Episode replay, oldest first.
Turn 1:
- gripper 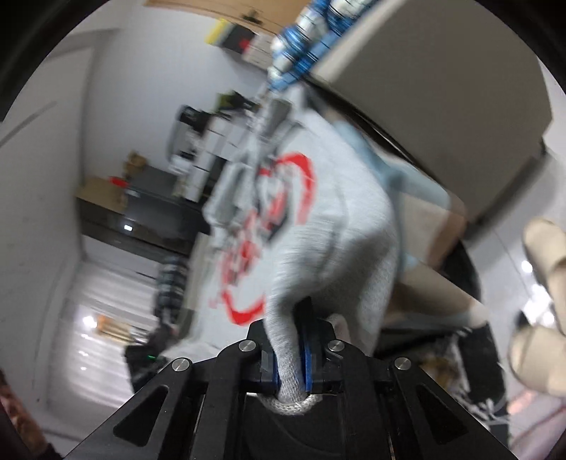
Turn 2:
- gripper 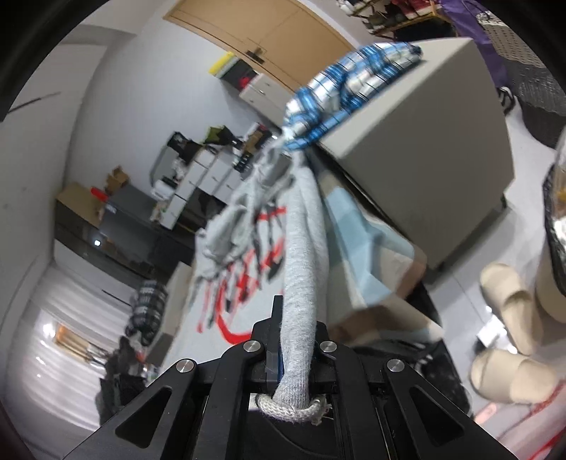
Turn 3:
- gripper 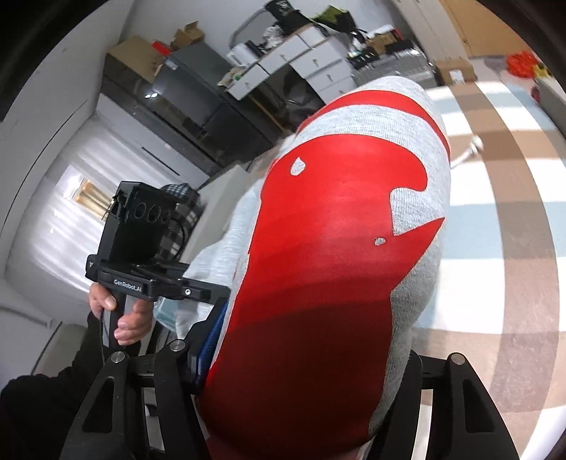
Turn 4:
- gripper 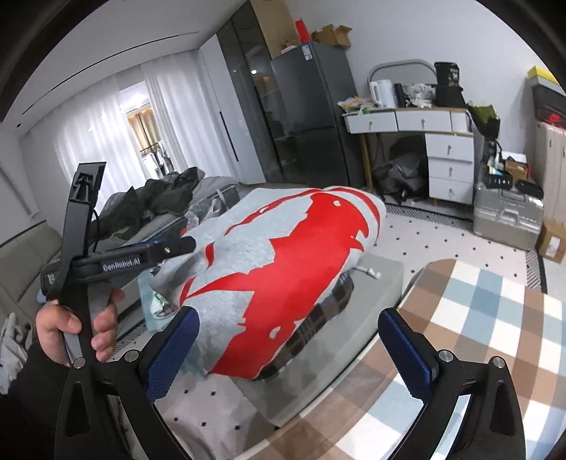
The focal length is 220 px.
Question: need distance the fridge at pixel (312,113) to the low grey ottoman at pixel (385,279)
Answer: ~155.1 cm.

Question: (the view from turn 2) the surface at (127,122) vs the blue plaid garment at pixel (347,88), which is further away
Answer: The surface at (127,122).

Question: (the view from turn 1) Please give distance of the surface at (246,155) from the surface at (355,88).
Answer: ~29.5 cm.

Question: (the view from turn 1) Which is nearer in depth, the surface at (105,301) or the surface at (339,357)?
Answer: The surface at (339,357).

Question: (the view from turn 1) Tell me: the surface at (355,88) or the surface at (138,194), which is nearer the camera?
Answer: The surface at (355,88).

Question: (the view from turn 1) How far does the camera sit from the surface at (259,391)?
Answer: ~7.1 cm.

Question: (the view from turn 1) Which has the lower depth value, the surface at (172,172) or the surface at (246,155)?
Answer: The surface at (246,155).

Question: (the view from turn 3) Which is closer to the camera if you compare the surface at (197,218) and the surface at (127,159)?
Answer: The surface at (197,218).

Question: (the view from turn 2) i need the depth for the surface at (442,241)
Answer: ~36.6 cm.

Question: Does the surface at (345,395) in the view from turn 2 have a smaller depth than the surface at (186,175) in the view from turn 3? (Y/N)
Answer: Y.

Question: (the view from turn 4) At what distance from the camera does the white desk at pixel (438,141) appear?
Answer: ~97.5 cm.

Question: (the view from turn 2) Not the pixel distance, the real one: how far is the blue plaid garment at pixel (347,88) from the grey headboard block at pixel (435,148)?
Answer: ~16.1 cm.

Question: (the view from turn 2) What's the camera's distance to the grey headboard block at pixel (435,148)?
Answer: ~23.9 cm.

